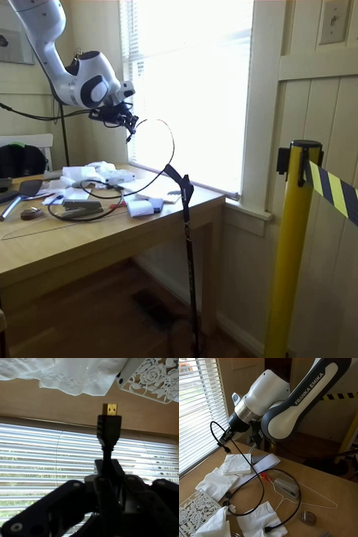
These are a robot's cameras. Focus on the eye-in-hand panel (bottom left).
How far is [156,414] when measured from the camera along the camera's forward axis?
22.15 inches

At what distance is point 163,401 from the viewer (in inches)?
17.76

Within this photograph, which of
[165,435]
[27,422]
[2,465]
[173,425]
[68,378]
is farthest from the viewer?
[165,435]

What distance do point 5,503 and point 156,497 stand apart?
410mm

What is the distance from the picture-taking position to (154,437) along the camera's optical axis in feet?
2.262

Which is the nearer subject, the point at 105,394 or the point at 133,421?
the point at 105,394

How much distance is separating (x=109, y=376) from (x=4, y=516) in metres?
0.395

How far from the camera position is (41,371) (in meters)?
0.351

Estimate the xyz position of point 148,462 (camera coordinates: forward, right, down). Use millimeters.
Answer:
(643, 202, 53)

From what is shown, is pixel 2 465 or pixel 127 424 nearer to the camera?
pixel 2 465

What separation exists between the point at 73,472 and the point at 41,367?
0.952 ft

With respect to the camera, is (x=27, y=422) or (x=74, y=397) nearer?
(x=74, y=397)

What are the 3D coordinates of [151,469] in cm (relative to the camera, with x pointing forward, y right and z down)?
(63.7, 20.8, 7.5)

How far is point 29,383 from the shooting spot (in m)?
0.387

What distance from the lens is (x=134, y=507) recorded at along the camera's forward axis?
0.342 feet

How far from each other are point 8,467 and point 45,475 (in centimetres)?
9.7

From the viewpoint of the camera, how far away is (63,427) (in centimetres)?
54.4

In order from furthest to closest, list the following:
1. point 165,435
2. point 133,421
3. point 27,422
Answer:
point 165,435 > point 133,421 > point 27,422

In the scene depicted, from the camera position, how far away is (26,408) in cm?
45.3

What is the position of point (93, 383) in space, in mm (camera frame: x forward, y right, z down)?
(405, 8, -142)

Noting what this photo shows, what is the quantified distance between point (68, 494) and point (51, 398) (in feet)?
1.211

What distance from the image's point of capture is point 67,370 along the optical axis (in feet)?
1.181

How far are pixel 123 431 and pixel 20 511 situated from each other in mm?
410
